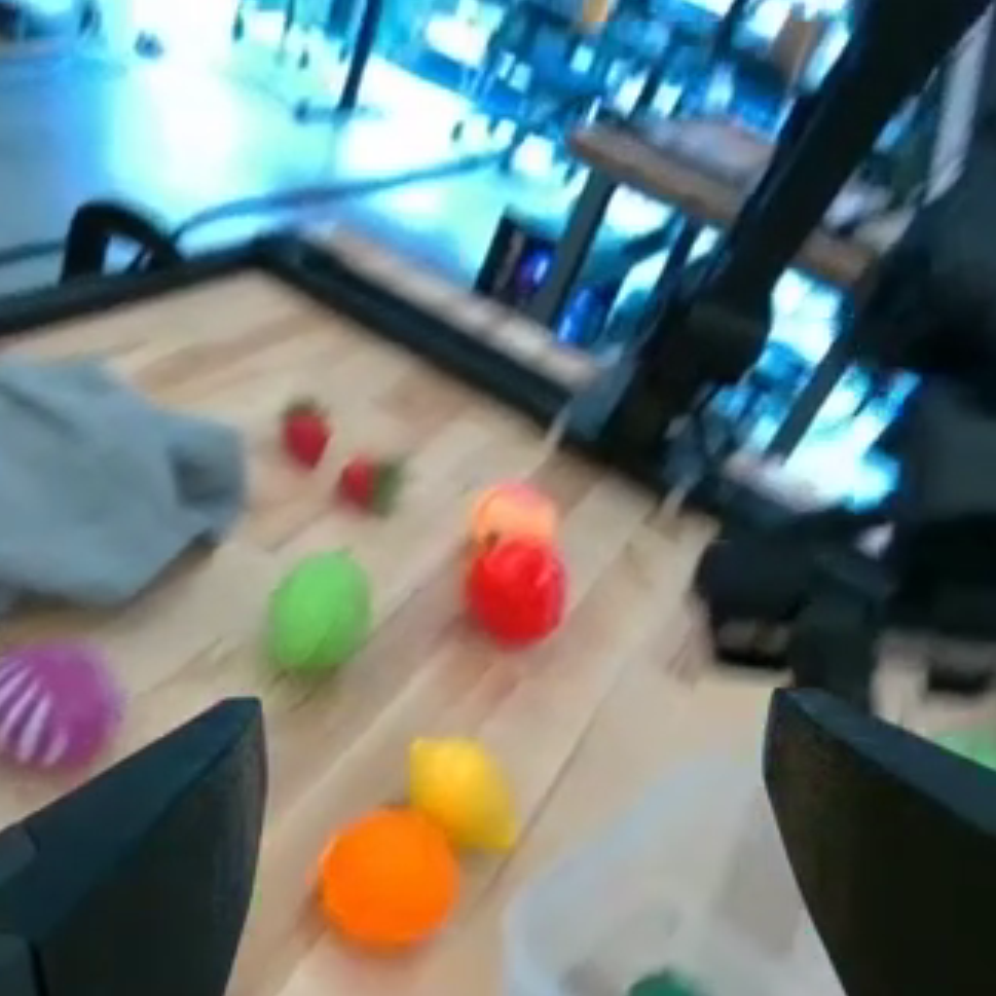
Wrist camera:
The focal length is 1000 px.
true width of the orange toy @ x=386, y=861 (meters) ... 0.05
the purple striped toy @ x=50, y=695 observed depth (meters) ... 0.38
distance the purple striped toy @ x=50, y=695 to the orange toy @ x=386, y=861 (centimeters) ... 14
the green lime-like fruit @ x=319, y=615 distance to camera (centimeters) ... 48
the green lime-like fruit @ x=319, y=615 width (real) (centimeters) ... 5
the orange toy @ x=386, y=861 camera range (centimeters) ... 38
